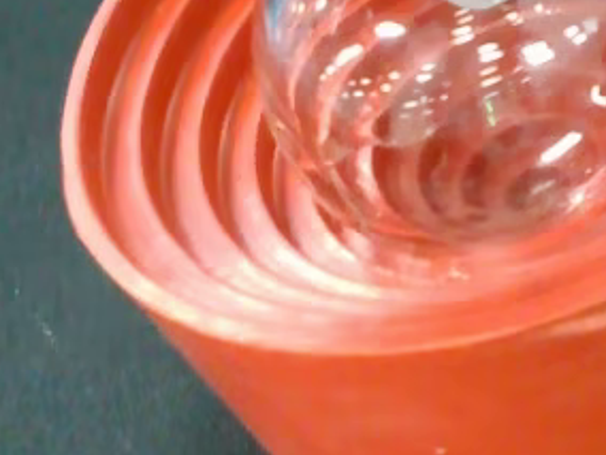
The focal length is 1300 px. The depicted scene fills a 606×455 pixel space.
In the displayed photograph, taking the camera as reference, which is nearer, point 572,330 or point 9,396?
point 572,330

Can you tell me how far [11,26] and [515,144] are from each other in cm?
15.2

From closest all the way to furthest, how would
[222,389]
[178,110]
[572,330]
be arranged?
[572,330], [222,389], [178,110]

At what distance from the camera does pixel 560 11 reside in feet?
0.447

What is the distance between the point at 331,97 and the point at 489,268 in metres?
0.025

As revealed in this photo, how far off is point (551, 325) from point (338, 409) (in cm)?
2.5

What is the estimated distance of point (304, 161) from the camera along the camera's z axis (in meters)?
0.146

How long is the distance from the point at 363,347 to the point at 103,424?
0.084 m

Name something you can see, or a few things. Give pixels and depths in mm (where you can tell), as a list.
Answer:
- red ribbed stand (592, 421): 118 mm
- clear round-bottom flask (476, 37)

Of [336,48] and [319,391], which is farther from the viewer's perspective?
[336,48]

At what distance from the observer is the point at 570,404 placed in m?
0.116

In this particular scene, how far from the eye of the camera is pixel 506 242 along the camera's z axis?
0.464ft

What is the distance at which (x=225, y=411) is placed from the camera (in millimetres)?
181

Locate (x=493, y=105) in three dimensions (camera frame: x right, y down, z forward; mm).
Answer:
(20, -13, 139)

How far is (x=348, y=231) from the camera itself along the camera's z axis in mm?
150

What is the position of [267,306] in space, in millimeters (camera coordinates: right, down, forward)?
(-4, 8, 129)

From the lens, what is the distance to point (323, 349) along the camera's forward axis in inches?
4.54

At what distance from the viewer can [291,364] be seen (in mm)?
119
